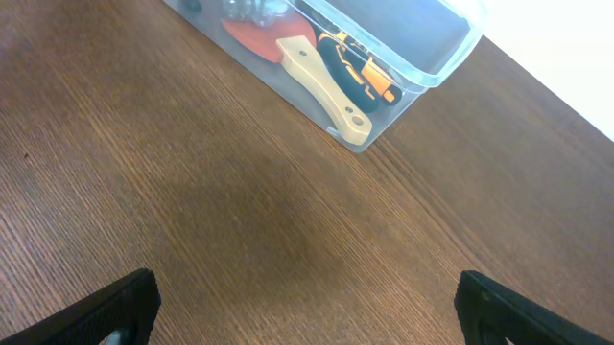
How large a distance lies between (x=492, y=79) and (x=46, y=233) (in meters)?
0.530

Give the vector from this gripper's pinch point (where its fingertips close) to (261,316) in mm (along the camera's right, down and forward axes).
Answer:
(-25, 51, 88)

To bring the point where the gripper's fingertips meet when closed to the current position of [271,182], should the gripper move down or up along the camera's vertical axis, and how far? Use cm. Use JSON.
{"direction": "up", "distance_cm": 2.6}

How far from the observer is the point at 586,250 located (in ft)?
1.030

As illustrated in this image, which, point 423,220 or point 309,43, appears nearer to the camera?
point 423,220

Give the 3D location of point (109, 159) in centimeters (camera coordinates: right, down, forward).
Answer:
(-12.7, -0.8, 20.2)

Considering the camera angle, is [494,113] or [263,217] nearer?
[263,217]

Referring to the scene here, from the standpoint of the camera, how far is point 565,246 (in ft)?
1.004

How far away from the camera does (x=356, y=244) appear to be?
0.229 meters

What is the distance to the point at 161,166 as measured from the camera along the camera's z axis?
0.695ft

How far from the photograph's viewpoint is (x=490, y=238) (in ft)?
0.912

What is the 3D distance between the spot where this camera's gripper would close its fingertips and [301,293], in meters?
0.111

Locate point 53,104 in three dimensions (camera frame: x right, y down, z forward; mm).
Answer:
(-170, -45, 209)

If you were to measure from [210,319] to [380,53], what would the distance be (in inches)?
7.34

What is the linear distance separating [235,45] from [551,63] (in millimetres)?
502

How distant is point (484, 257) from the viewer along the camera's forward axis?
10.40 inches

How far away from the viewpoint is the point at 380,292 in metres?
0.215

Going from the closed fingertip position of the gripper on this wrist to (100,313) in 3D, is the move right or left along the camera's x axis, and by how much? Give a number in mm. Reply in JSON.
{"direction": "left", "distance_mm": 45}

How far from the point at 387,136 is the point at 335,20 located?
13.7cm

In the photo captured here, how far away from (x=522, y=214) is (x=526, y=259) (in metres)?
0.052

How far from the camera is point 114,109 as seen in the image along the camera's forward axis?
222mm

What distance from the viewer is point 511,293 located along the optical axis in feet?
0.246

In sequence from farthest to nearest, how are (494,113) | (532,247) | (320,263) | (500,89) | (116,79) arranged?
(500,89) > (494,113) > (532,247) > (116,79) > (320,263)

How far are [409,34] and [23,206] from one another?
0.370m

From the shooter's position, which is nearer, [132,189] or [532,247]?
[132,189]

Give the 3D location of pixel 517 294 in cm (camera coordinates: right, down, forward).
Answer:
(5.2, 3.0, 7.5)

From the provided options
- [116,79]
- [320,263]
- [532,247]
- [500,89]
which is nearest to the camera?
[320,263]
